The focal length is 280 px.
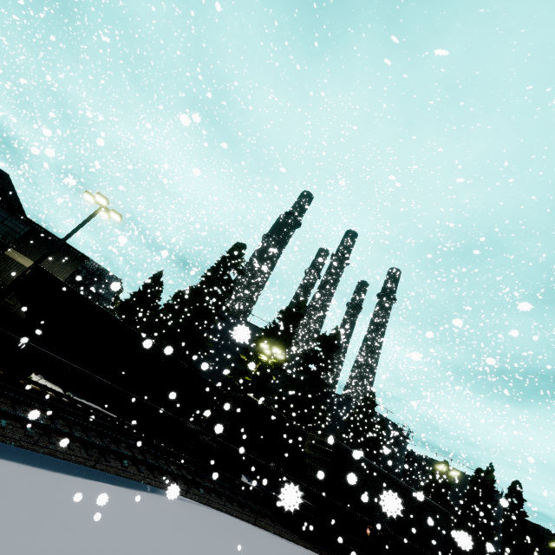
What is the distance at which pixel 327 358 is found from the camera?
97.5ft

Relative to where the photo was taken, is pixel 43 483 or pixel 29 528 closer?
pixel 29 528

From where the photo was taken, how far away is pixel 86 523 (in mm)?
5406

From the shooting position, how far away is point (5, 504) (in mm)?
4668

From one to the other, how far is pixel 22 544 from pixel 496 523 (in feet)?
206

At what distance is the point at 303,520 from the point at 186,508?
9023 millimetres

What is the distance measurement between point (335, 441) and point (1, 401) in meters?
15.9

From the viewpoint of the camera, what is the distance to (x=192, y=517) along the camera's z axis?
876 centimetres

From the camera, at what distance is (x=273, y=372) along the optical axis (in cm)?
3172

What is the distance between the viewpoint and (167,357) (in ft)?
50.9

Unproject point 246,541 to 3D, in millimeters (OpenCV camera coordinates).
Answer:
(-1044, 8958, 9414)

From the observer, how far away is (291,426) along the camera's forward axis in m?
19.8

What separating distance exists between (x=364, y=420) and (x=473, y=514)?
18388mm

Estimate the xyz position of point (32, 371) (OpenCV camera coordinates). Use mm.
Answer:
(-10580, 4063, 11984)

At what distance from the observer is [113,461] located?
32.0 ft

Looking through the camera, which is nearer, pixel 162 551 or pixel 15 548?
pixel 15 548

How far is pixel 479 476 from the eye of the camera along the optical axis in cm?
3819

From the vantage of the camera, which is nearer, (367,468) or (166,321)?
(367,468)

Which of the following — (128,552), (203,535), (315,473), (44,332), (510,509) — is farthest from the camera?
(510,509)

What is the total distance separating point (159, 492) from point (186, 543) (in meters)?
4.16

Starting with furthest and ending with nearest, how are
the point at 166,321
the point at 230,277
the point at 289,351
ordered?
1. the point at 289,351
2. the point at 230,277
3. the point at 166,321

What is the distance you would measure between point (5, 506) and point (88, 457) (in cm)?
506

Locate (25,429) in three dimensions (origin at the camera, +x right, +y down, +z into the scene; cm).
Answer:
(-727, 439, 801)
